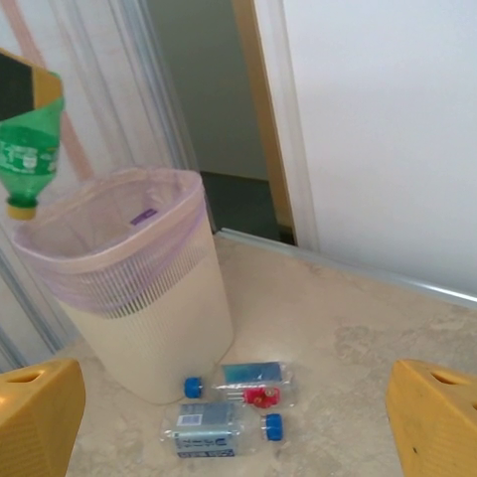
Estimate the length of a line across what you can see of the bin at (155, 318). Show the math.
Real span ≈ 23.8 cm
Opposite edges: (77, 327), (208, 229)
Span in pixels = √((208 - 77)² + (327 - 229)²) = 164 px
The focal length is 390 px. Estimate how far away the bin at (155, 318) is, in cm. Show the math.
Depth = focal length × real span / span in pixels = 390 × 23.8 / 164 = 56.6 cm
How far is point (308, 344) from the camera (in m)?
0.651
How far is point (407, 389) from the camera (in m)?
0.084
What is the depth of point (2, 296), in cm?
75.7
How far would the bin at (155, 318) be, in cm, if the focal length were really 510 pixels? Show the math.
Depth = focal length × real span / span in pixels = 510 × 23.8 / 164 = 74.0 cm
